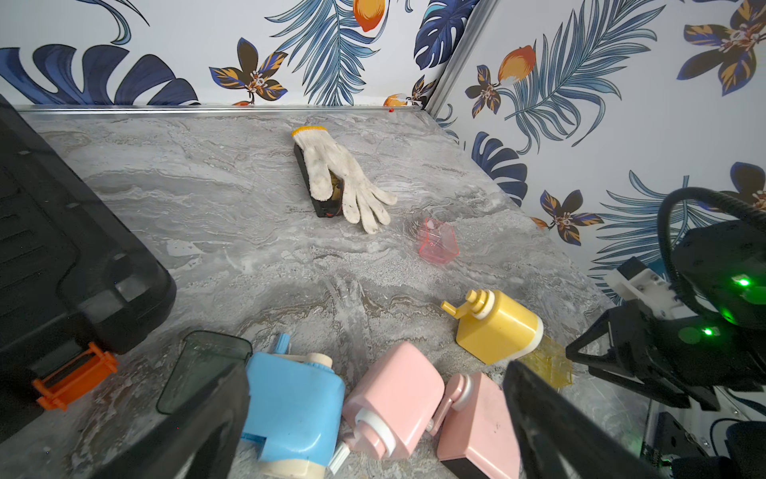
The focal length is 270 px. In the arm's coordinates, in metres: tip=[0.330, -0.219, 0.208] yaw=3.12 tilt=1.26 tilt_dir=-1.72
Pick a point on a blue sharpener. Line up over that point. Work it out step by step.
Blue sharpener: at (290, 406)
Going straight down, the gripper lands at: (304, 438)
Error right in the picture ≈ -0.013 m
Error up in the picture ≈ 0.017 m
Picture right, in the arm's axes = (cos(yaw), sin(yaw)) = (cos(3.12), sin(3.12)) = (-1.000, 0.022)
Picture up, in the arm's axes = (-sin(yaw), cos(yaw)) = (-0.022, -1.000)
Move = error right × picture right + error up × picture up = -0.013 × (-1.000, 0.022) + 0.017 × (-0.022, -1.000) = (0.013, -0.017) m
New position = tip + move = (0.330, -0.219) + (0.013, -0.017) = (0.343, -0.236) m
Length of the move = √(0.013² + (-0.017)²) = 0.021 m
Already lined up (within 0.02 m)? 0.021 ≥ 0.02, so no
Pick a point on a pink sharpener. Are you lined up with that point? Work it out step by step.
Pink sharpener: at (394, 402)
Going straight down, the gripper lands at: (304, 438)
Error right in the picture ≈ 0.061 m
Error up in the picture ≈ 0.020 m
Picture right, in the arm's axes = (cos(yaw), sin(yaw)) = (cos(3.12), sin(3.12)) = (-1.000, 0.022)
Picture up, in the arm's axes = (-sin(yaw), cos(yaw)) = (-0.022, -1.000)
Move = error right × picture right + error up × picture up = 0.061 × (-1.000, 0.022) + 0.020 × (-0.022, -1.000) = (-0.061, -0.019) m
New position = tip + move = (0.330, -0.219) + (-0.061, -0.019) = (0.269, -0.238) m
Length of the move = √((-0.061)² + (-0.019)²) = 0.064 m
Lined up (within 0.02 m)? 0.064 ≥ 0.02, so no
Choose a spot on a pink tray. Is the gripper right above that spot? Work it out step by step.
Pink tray: at (438, 242)
Going straight down, the gripper lands at: (304, 438)
Error right in the picture ≈ 0.182 m
Error up in the picture ≈ 0.262 m
Picture right, in the arm's axes = (cos(yaw), sin(yaw)) = (cos(3.12), sin(3.12)) = (-1.000, 0.022)
Picture up, in the arm's axes = (-sin(yaw), cos(yaw)) = (-0.022, -1.000)
Move = error right × picture right + error up × picture up = 0.182 × (-1.000, 0.022) + 0.262 × (-0.022, -1.000) = (-0.188, -0.258) m
New position = tip + move = (0.330, -0.219) + (-0.188, -0.258) = (0.142, -0.477) m
Length of the move = √((-0.188)² + (-0.258)²) = 0.319 m
Lined up (within 0.02 m)? 0.319 ≥ 0.02, so no
